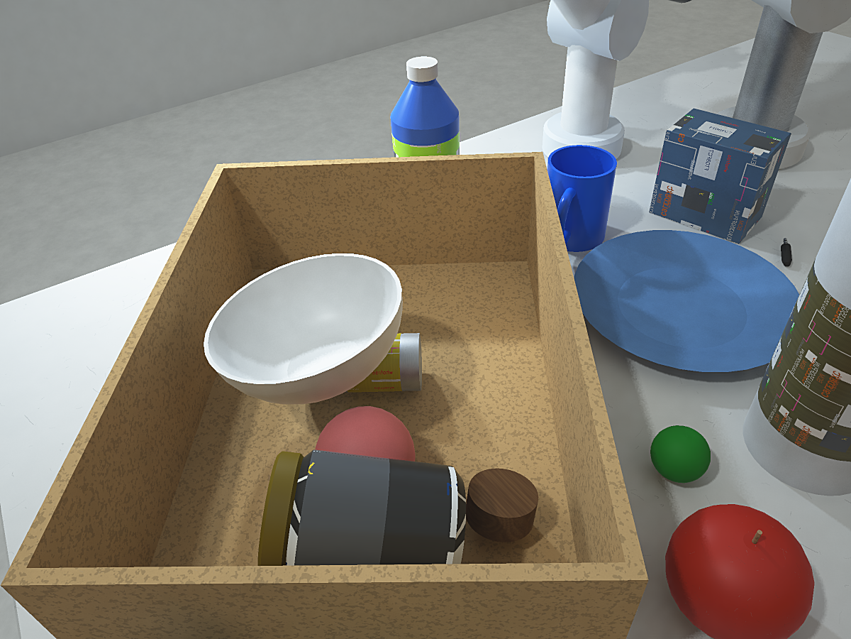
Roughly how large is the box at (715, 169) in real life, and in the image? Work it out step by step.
Real span ≈ 11.3 cm
Opposite edges: (695, 228), (733, 118)
Span in the image = √((733 − 695)² + (228 − 118)²) = 116 px
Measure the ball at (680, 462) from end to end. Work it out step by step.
Real span ≈ 3.8 cm
Opposite edges: (680, 425), (680, 482)
Span in the image = 482 − 425 = 57 px
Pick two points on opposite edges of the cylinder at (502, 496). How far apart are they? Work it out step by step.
Real span ≈ 4.9 cm
Opposite edges: (494, 540), (508, 469)
Span in the image = √((508 − 494)² + (540 − 469)²) = 72 px
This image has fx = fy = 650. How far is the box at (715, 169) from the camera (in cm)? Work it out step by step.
Depth = focal length × real span ÷ span in the image = 650 × 11.3 ÷ 116 = 63.3 cm
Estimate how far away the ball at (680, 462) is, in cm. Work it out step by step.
Depth = focal length × real span ÷ span in the image = 650 × 3.8 ÷ 57 = 43.3 cm
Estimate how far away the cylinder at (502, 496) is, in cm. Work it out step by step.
Depth = focal length × real span ÷ span in the image = 650 × 4.9 ÷ 72 = 44.2 cm
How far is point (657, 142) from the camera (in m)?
0.836
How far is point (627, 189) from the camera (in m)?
0.755
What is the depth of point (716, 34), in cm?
309.8
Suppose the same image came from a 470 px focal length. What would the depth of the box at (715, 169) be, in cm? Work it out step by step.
Depth = focal length × real span ÷ span in the image = 470 × 11.3 ÷ 116 = 45.8 cm
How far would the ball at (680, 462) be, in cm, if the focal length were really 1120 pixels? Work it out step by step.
Depth = focal length × real span ÷ span in the image = 1120 × 3.8 ÷ 57 = 74.7 cm
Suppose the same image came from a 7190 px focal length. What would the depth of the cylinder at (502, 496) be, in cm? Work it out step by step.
Depth = focal length × real span ÷ span in the image = 7190 × 4.9 ÷ 72 = 489.3 cm
